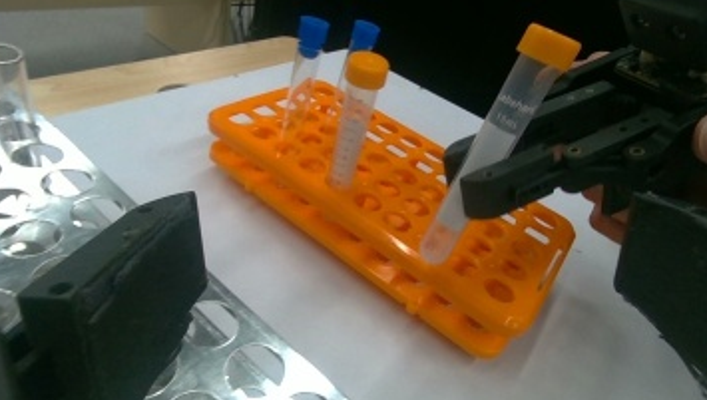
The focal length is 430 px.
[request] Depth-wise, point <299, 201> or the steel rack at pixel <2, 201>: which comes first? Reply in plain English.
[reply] That's the steel rack at pixel <2, 201>.
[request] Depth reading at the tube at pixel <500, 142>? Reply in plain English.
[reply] Approximately 7.1 inches.
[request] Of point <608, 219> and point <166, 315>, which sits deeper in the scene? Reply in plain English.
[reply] Point <608, 219>.
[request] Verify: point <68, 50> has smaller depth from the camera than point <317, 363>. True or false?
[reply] False.
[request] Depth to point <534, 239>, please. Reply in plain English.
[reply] About 10.7 inches.
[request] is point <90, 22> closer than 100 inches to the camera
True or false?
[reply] True.
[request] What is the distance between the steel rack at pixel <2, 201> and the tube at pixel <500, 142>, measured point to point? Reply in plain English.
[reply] Close to 7.8 inches.
